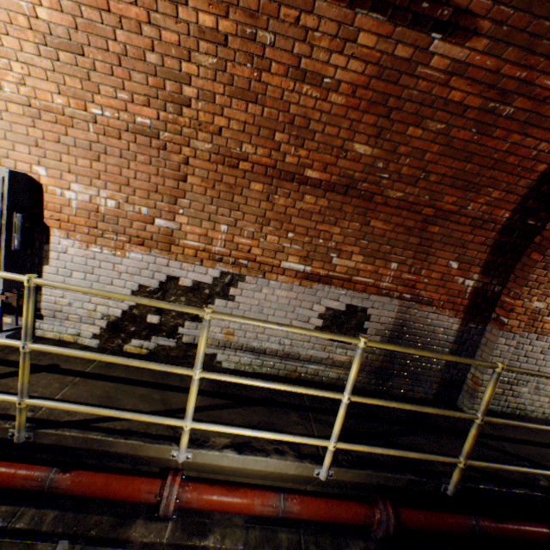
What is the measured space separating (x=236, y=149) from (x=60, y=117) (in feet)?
5.89

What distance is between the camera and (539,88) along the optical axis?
2283mm

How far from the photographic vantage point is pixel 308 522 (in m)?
2.69

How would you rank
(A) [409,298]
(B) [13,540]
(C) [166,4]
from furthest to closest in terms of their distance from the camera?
(A) [409,298] → (B) [13,540] → (C) [166,4]

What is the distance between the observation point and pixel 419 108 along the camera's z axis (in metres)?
2.54

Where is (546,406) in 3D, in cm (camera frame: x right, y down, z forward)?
(415, 202, 421)

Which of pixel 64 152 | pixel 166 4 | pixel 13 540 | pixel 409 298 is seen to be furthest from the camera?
pixel 409 298

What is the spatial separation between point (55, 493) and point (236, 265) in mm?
2628

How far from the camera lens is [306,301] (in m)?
3.58

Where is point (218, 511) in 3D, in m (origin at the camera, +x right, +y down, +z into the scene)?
(-0.51, 2.14, 2.48)

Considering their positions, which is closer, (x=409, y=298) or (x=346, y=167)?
(x=346, y=167)

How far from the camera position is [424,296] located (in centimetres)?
368

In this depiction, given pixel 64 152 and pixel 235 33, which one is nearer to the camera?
pixel 235 33

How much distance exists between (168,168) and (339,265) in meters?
2.31

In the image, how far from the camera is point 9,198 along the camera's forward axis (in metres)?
2.85

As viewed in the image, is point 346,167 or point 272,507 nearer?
point 272,507

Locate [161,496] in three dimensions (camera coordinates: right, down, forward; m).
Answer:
(-0.99, 1.92, 2.38)

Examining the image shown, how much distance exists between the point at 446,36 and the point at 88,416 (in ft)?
13.8

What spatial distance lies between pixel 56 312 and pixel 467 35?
16.0 feet

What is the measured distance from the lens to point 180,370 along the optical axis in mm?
2137

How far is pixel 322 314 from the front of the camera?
3588mm

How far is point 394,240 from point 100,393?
3.66 meters

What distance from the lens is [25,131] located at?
2857 millimetres
